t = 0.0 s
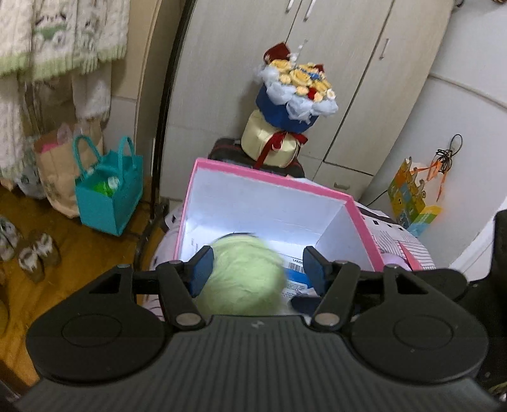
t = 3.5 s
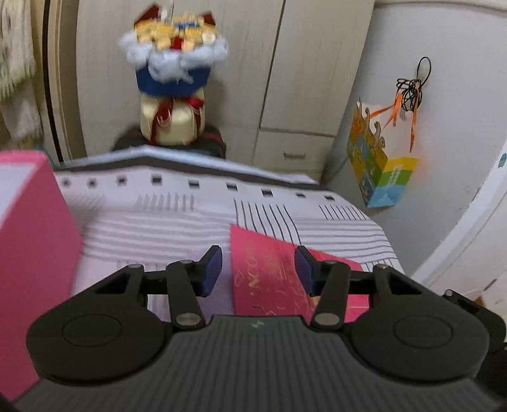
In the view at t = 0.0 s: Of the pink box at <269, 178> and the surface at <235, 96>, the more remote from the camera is the surface at <235, 96>.
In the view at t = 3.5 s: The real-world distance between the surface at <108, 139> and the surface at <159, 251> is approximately 76 cm.
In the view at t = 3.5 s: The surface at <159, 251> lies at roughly 22 cm from the camera.
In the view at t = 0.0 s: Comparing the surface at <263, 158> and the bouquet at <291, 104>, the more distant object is the surface at <263, 158>.
